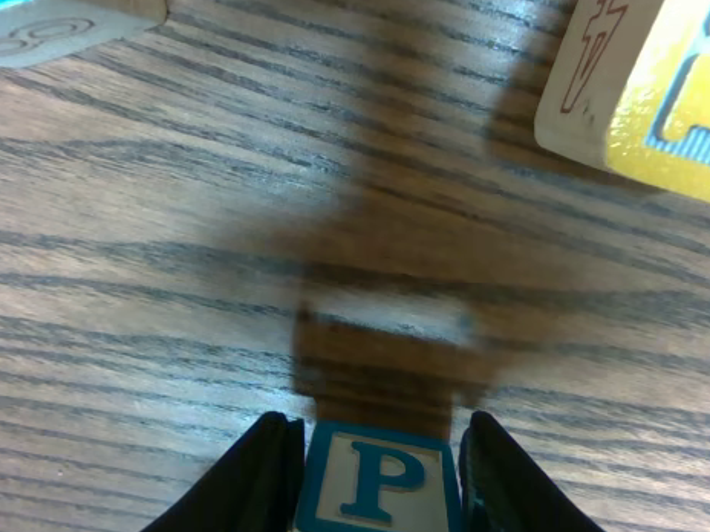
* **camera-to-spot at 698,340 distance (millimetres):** 96
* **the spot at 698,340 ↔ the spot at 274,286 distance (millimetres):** 84
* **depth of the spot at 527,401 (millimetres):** 103
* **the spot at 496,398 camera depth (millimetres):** 103
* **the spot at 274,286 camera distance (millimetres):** 98
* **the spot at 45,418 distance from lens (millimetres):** 113
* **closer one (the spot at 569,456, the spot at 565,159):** spot at 565,159
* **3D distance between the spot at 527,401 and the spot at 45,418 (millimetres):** 107
